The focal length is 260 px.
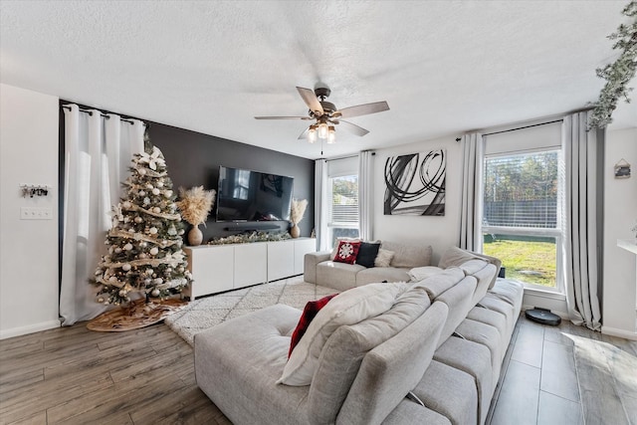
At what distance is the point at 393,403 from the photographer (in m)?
1.05

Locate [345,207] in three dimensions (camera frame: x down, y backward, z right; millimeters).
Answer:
(-107, -5598, 591)

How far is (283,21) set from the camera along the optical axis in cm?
169

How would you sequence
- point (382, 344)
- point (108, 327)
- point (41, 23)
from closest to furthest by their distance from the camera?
point (382, 344) → point (41, 23) → point (108, 327)

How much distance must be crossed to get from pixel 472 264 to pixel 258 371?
2.00 m

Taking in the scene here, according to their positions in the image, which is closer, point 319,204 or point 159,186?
point 159,186

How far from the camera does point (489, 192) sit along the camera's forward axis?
3.73 meters

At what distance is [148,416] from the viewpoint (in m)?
1.62

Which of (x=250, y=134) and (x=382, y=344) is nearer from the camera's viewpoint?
(x=382, y=344)

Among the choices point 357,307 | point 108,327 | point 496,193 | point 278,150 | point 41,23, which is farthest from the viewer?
point 278,150

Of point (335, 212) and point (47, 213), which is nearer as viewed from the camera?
point (47, 213)

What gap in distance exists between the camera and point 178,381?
1.94 m

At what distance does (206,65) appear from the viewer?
7.21 ft

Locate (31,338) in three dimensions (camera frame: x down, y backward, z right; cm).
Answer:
(126, -258, -285)

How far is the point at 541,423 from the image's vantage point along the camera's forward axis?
1604 millimetres

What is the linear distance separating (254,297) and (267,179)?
2091mm

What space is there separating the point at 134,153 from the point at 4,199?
1.25 m

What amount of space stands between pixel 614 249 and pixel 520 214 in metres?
0.92

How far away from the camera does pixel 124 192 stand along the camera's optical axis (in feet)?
10.9

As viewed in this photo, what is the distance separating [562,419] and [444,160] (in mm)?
3277

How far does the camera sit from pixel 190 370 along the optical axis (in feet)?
6.82

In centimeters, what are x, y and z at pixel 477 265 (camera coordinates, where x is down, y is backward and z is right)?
(47, -231, 141)

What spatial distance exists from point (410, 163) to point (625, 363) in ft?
10.8
